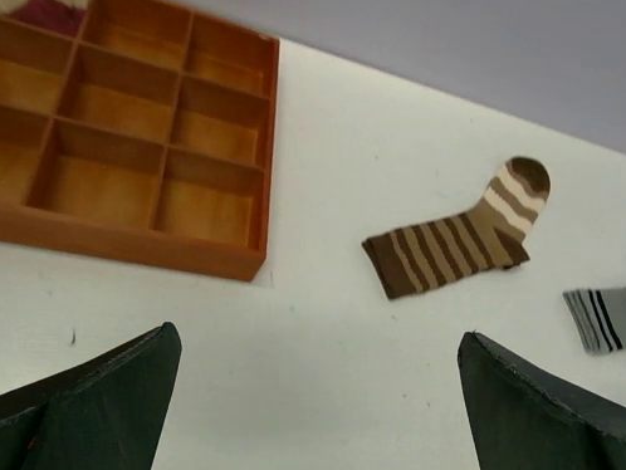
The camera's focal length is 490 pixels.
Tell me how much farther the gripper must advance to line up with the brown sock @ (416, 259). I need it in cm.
Around 26.6 cm to go.
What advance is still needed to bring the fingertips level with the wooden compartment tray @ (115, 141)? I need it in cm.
About 25.9 cm, forward only.
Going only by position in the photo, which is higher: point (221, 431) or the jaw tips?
The jaw tips are higher in the photo.
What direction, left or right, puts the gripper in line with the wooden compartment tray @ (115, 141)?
Left for the wooden compartment tray @ (115, 141).
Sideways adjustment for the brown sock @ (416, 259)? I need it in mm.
About 85 mm to the right, I think.
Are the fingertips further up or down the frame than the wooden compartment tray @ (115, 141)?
In the frame, the fingertips appear further down.
